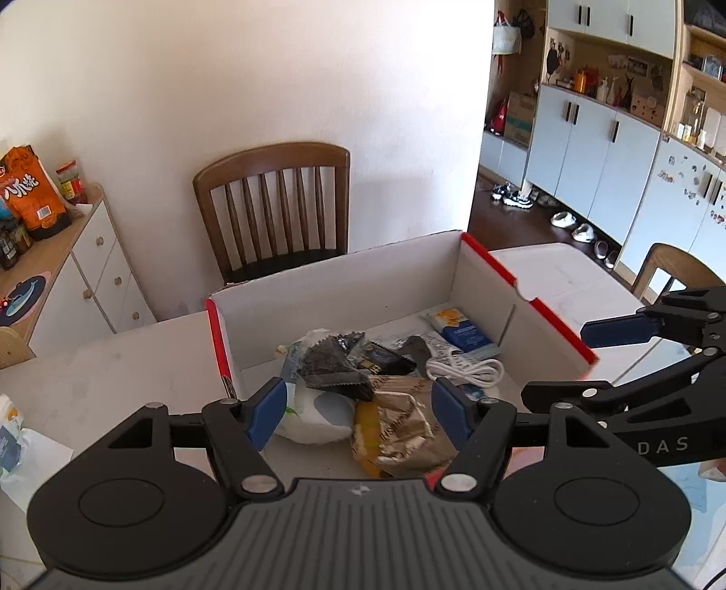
How far does the camera sit from the surface at (412,348)?
(1) 63.6 cm (2) 128.7 cm (3) 31.4 cm
-> 3
The surface at (207,271) is less than 50 cm from camera, true?
(1) No (2) Yes
-> 1
Please tell me the depth of the surface at (103,174) as seen from the camera.
(1) 71.2 cm (2) 44.1 cm
-> 1
Find the depth of the surface at (214,179).
(1) 122.1 cm (2) 82.2 cm
-> 2
